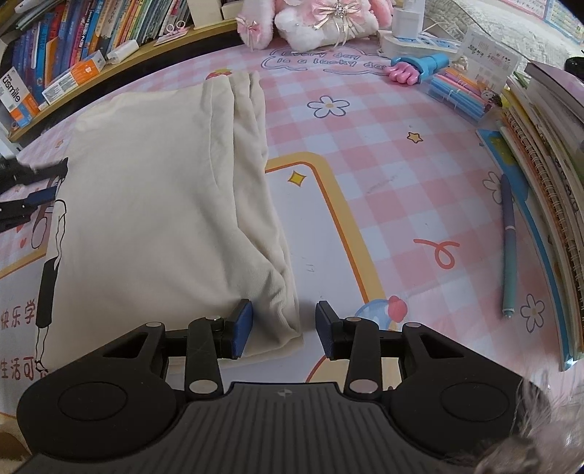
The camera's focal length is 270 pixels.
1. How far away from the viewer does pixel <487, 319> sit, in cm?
14.5 cm
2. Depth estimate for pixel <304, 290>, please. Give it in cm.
17.5 cm
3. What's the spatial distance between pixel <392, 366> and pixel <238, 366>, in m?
0.093 m
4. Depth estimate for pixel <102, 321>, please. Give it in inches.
5.7 in
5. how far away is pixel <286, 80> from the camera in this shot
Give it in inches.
11.6 in
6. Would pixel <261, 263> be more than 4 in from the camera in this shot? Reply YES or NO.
YES
